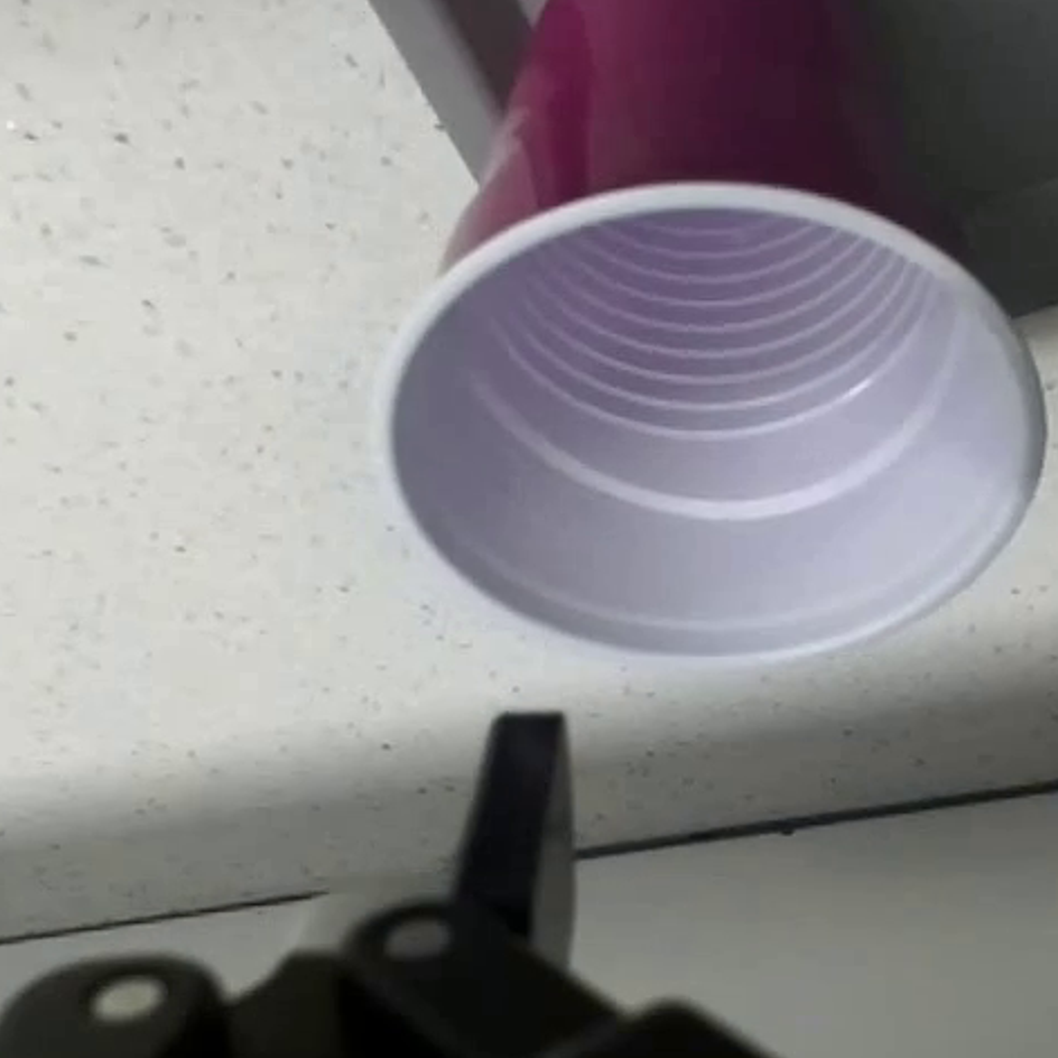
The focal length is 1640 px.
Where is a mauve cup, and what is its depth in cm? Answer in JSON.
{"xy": [713, 415], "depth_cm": 27.7}
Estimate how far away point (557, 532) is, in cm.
25.9
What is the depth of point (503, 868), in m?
0.127
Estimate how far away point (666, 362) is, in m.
0.276
